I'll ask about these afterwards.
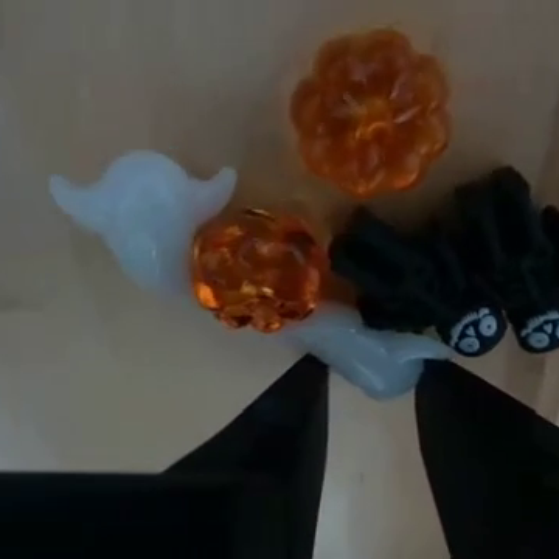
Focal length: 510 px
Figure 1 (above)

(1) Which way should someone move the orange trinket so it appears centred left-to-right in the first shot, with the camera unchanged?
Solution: Left.
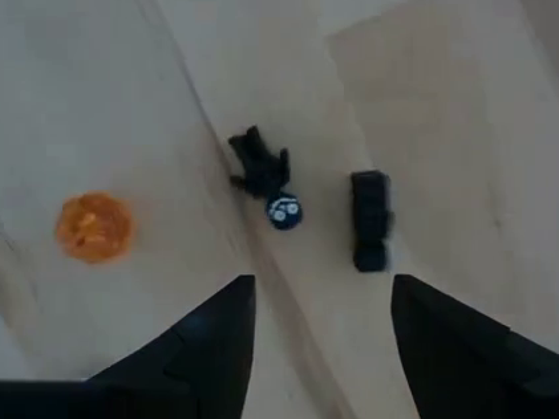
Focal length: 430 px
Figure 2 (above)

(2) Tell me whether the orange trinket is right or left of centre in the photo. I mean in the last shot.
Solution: Left.
